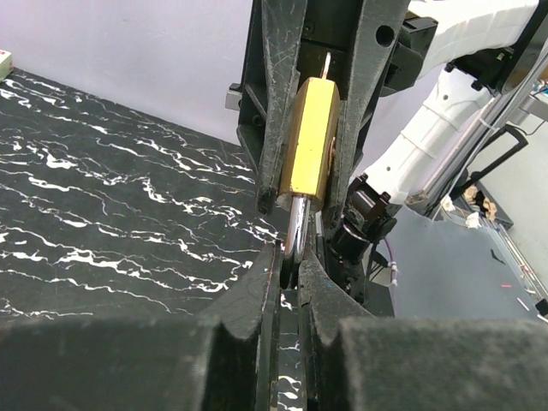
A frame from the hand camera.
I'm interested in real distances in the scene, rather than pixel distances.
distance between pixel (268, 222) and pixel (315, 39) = 47.6 cm
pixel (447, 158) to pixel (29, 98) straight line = 84.1 cm
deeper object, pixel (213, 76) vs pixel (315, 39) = pixel (213, 76)
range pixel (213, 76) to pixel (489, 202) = 253.2 cm
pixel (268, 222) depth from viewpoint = 63.9 cm
